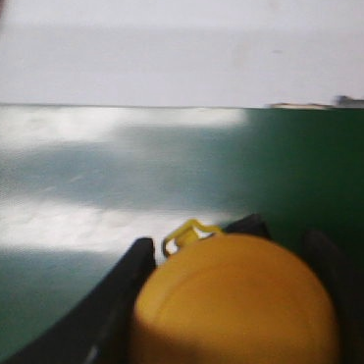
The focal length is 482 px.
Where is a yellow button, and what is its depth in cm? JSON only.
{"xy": [233, 319], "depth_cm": 8.1}
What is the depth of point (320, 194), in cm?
23.2
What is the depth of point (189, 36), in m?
0.327
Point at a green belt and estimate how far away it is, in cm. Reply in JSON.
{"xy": [209, 172], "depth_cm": 23.6}
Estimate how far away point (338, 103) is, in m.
0.241
